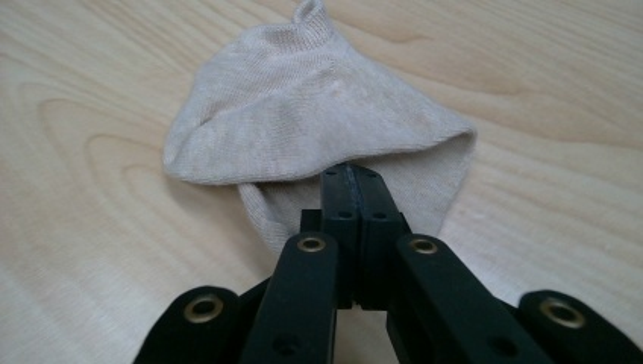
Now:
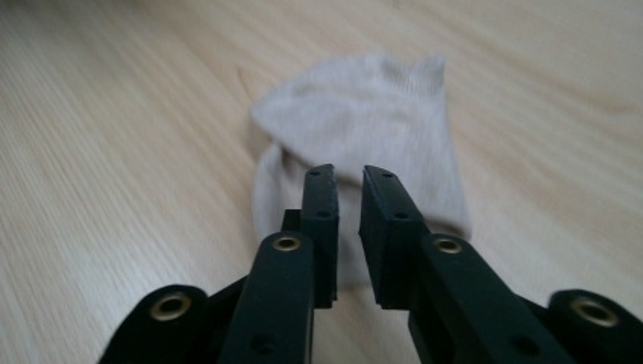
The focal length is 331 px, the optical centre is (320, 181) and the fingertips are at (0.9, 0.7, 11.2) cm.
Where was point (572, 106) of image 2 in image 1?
[361, 38]
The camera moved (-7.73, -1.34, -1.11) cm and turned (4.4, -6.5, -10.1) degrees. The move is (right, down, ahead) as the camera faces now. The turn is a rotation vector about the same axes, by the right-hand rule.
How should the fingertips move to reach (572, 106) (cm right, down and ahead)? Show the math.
Match in image 1: (361, 38)
Lens distortion: small
Without the rotation = (361, 38) rotated by (-4.4, 6.5, 10.1) degrees = (420, 77)
Parallax in x = 420 - 572 = -152 px
Pixels from centre = 420 - 320 = 100 px
Depth = (focal length * move right - pixels from centre * move ahead) / parallax = (331 * (-7.73) - 100 * (-1.11)) / (-152) = (-2558.63 - (-111)) / (-152) = -2447.63 / (-152) = 16.1 cm
Right of the camera ~ 12.4 cm
Down from the camera ~ -3.7 cm
Offset = (right, down, depth) - fingertips = (12.4, -3.7, 16.1) - (0.9, 0.7, 11.2) = (11.5, -4.4, 4.9) cm
Would closing now pinch that exact spot? no
